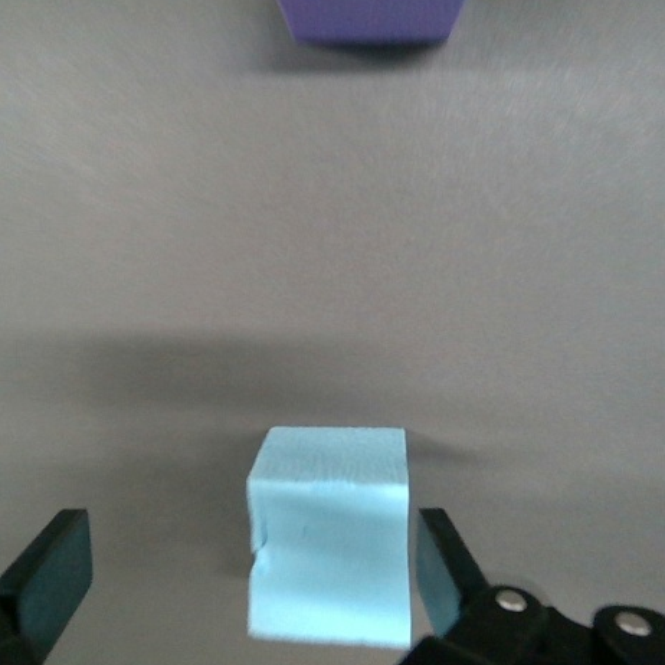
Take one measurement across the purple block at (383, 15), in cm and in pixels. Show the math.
Real size ≈ 6.0 cm
Opposite edges: (282, 15), (458, 15)
Size in pixels = 458 - 282 = 176 px
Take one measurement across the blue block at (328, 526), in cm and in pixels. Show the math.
Real size ≈ 8.1 cm
Opposite edges: (328, 428), (328, 644)
Size in pixels = 644 - 428 = 216 px
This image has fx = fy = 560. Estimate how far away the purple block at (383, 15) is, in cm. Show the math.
Distance from the camera = focal length × real size / size in pixels = 560 × 6.0 / 176 = 19.1 cm
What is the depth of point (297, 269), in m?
0.237
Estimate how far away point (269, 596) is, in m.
0.194
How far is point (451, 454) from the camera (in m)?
0.240
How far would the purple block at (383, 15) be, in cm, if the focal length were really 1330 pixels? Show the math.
Distance from the camera = focal length × real size / size in pixels = 1330 × 6.0 / 176 = 45.3 cm
